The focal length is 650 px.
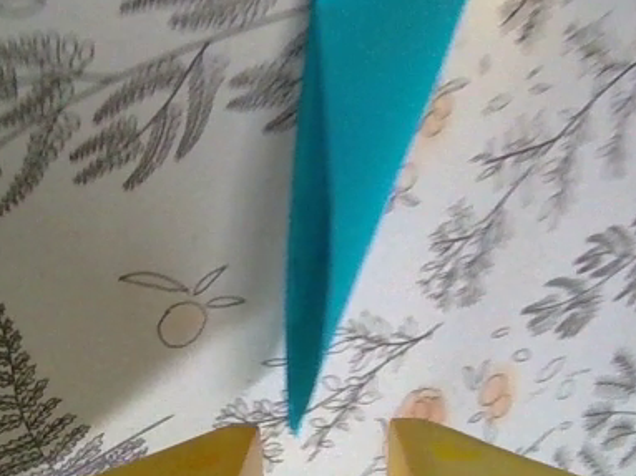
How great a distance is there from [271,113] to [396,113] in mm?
27

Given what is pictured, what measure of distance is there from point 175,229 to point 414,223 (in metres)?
0.05

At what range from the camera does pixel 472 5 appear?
0.13 m

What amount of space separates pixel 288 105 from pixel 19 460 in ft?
0.23

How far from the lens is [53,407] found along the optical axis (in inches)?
3.89

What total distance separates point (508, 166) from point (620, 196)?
0.05 m

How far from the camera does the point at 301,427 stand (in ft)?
0.42

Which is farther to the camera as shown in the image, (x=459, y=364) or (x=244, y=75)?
(x=459, y=364)

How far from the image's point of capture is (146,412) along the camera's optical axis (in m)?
0.11

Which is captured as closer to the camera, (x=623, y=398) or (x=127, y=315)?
(x=127, y=315)

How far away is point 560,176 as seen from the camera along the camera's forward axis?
6.27 inches

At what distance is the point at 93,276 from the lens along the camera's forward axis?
9.8cm

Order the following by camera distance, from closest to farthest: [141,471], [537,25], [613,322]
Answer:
[141,471]
[537,25]
[613,322]

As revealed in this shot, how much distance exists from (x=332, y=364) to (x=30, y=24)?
0.08m

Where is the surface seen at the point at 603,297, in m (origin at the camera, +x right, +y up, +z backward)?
(0.080, -0.017, -0.182)

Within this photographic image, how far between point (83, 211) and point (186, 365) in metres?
0.03

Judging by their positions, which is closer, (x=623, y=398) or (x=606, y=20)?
(x=606, y=20)

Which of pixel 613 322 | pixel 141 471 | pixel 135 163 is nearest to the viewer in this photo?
pixel 141 471

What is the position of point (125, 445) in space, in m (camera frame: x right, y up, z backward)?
(-0.032, -0.034, -0.107)

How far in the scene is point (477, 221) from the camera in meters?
0.14

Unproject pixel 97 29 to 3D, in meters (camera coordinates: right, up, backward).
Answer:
(-0.031, 0.030, -0.090)

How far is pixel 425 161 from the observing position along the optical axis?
0.434 feet

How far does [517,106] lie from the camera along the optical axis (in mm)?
145
